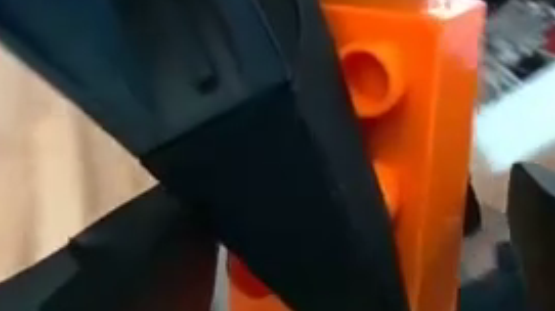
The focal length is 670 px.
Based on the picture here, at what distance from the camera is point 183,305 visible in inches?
3.45

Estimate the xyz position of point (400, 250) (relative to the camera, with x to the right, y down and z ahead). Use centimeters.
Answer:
(1.8, 1.3, 9.6)

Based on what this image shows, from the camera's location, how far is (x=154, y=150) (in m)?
0.08

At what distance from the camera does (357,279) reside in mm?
90

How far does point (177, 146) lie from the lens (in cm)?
8.1

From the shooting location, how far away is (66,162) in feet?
1.66

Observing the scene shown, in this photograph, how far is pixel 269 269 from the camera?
0.09 metres

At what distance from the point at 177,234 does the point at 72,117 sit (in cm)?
47.6

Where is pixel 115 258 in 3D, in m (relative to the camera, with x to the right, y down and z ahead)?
(-0.017, 0.011, 0.074)

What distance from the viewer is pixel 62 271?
72mm

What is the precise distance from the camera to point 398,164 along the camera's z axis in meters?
0.09

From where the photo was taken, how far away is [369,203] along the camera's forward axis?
0.09 metres

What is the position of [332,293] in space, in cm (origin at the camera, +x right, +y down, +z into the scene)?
(0.8, 1.8, 9.2)
